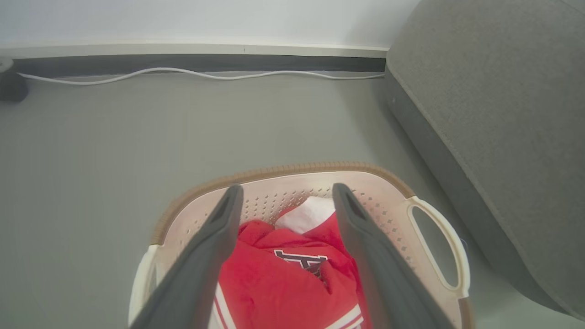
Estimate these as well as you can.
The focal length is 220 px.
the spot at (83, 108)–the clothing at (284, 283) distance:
0.518 meters
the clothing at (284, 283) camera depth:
0.251 meters
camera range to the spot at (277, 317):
0.239 meters
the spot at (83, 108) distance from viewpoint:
0.429 meters
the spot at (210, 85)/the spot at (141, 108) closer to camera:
the spot at (141, 108)
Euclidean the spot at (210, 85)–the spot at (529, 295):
0.730 meters
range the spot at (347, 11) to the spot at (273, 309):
0.626 meters
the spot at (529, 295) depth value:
0.328 meters
